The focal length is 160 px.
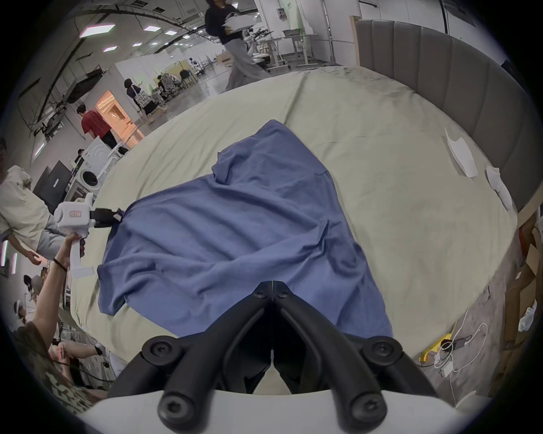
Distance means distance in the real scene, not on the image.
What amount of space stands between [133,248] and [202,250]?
210 mm

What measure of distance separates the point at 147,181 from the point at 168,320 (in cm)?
44.5

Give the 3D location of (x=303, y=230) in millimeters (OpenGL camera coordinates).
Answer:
(44, -17, -216)

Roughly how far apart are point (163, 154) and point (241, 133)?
333mm

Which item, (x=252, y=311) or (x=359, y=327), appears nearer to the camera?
(x=252, y=311)

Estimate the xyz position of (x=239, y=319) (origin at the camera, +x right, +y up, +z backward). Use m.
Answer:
(-0.015, -0.049, -0.066)

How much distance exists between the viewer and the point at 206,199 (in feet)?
0.935

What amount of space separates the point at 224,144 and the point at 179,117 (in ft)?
2.189

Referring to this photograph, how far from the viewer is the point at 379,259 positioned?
17.4 centimetres

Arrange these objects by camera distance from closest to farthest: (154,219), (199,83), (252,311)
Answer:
(252,311) < (154,219) < (199,83)

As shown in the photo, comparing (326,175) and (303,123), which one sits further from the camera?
(303,123)

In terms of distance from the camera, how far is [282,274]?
0.190 m

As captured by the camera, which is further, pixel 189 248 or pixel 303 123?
pixel 303 123

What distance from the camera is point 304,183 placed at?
0.814ft

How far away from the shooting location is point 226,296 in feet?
0.636

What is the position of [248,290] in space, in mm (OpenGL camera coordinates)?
(-29, -95, -193)

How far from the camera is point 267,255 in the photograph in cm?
19.9

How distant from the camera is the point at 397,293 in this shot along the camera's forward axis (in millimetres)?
145

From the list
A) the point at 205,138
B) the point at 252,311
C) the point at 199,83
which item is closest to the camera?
the point at 252,311

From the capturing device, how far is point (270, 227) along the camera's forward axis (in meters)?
0.227

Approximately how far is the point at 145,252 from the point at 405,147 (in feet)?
1.923

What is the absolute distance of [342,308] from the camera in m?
0.152
